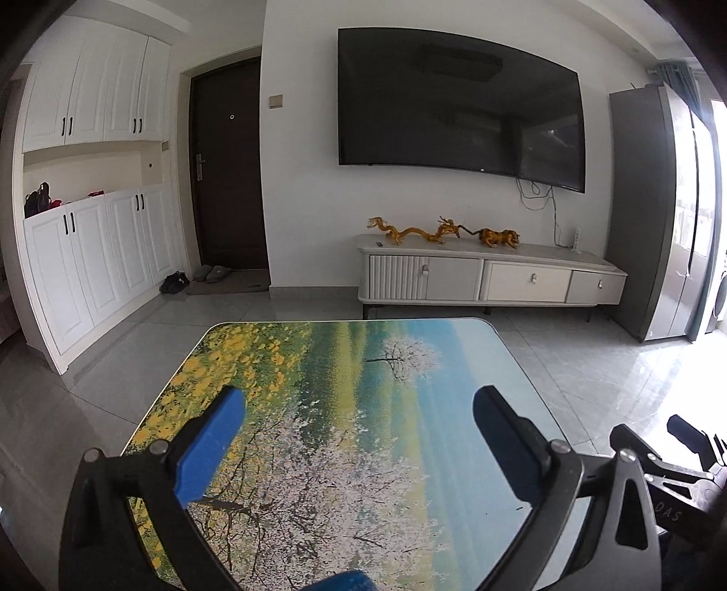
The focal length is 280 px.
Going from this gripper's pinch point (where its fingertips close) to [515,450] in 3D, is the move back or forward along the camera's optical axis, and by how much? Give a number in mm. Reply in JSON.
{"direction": "back", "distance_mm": 63}

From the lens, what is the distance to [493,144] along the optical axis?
1.247 metres

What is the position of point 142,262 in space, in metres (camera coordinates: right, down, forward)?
(-1.747, -0.351, 1.725)

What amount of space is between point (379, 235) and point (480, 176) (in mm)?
700

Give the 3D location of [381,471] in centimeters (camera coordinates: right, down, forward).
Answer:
(2.3, 17.7, 26.1)

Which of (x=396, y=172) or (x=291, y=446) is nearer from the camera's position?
(x=291, y=446)

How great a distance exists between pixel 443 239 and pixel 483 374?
1192mm

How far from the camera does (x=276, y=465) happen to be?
0.264 m

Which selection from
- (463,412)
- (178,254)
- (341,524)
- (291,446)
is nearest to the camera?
(341,524)

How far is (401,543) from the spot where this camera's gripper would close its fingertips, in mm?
190

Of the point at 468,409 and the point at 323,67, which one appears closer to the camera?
the point at 468,409

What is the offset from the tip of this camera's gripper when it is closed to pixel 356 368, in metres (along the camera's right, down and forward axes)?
(-0.005, 0.061, 0.296)

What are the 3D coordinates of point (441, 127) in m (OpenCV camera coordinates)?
(0.438, -0.961, 1.234)

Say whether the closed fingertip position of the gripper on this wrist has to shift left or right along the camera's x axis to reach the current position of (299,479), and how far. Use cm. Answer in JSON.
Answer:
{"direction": "left", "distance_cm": 6.4}

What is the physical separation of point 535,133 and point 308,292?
1.755 metres

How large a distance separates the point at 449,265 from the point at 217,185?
203.9 centimetres

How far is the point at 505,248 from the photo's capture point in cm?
137.2

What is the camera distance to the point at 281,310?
5.420 ft

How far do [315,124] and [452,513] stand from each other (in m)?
1.693

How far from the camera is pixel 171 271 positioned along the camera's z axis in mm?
2112

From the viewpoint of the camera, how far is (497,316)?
5.006 feet

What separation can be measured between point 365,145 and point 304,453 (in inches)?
56.72

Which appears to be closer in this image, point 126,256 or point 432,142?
point 432,142

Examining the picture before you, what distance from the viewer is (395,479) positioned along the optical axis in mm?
251

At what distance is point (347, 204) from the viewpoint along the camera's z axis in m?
1.497

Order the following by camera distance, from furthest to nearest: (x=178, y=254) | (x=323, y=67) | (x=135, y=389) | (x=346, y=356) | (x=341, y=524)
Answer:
(x=178, y=254) → (x=323, y=67) → (x=135, y=389) → (x=346, y=356) → (x=341, y=524)

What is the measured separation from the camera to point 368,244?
4.485 feet
